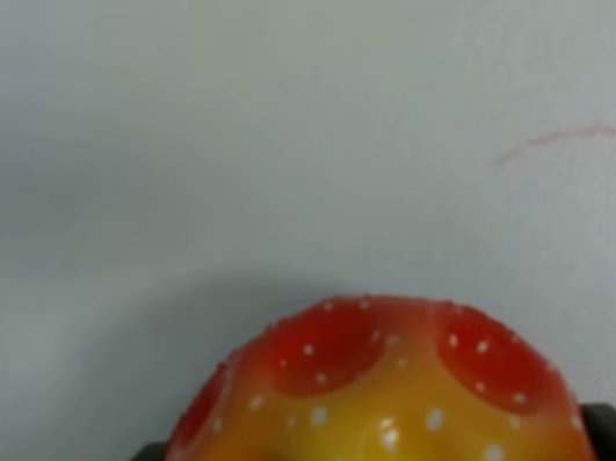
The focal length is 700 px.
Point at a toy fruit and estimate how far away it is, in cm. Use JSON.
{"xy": [389, 453], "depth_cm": 7.6}
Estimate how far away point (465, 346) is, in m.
0.093
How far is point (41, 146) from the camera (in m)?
0.129
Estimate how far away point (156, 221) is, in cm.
13.0
